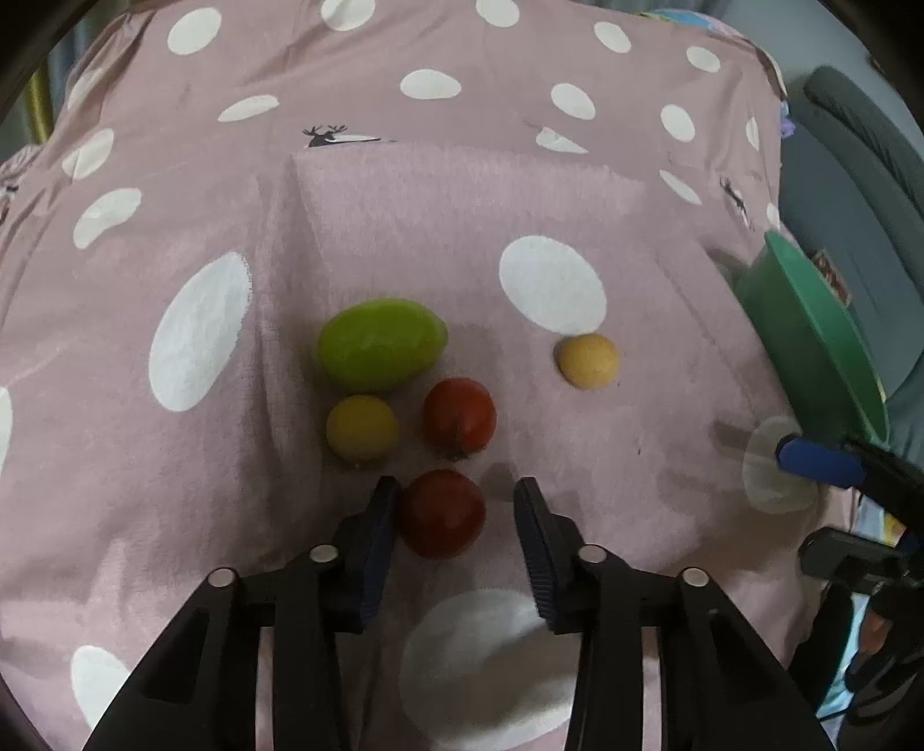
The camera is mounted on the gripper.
The depth of the round yellow fruit at pixel (364, 431) is 11.2 centimeters.
The depth of the green fruit at pixel (373, 345) is 11.6 centimeters.
The depth of the dark red round fruit at pixel (440, 509) is 10.5 centimeters.
